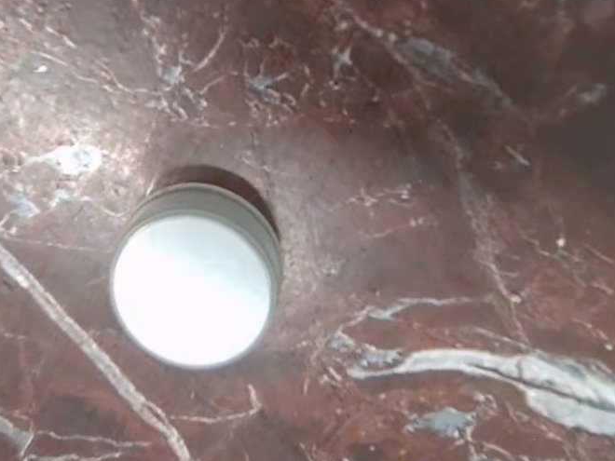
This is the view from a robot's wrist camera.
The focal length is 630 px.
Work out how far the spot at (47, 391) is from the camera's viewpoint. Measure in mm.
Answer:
171
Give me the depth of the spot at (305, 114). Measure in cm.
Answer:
13.9
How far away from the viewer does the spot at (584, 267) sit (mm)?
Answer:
156
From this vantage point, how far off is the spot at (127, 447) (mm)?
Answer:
179
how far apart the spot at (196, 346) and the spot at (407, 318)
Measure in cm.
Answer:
5.2
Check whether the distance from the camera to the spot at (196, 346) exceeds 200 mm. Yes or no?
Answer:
No.
